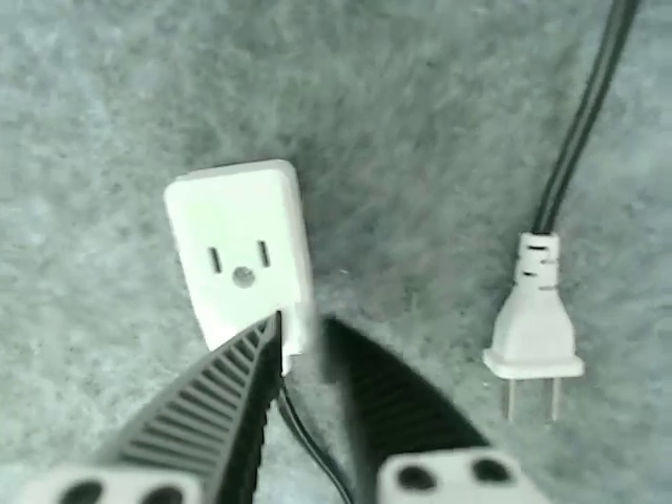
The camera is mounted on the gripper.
Operator: Checking: how far is the loose white two-prong plug at pixel (536, 336) from the white outlet socket at pixel (239, 264)?
Robot: 80mm
Operator: farther from camera: the spot at (436, 88) or the spot at (518, 394)?
Robot: the spot at (518, 394)
Operator: In the actual world, the spot at (581, 475) is how far from the spot at (518, 394)?
Robot: 38mm
Operator: Looking at this photo, would you say the spot at (581, 475) is nearer to the camera than the spot at (601, 187)? (yes/no)
Robot: no
Operator: please estimate depth for the loose white two-prong plug at pixel (536, 336)
Robot: 126mm
